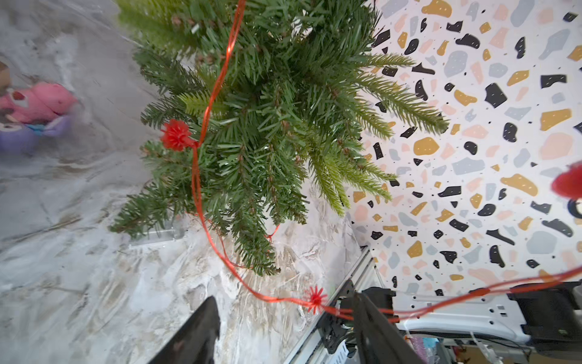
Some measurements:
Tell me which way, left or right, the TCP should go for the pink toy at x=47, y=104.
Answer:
left
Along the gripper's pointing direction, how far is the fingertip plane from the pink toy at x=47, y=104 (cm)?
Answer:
19.9
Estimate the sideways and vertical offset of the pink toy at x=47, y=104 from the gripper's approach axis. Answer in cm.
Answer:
28.7 left, 6.3 up
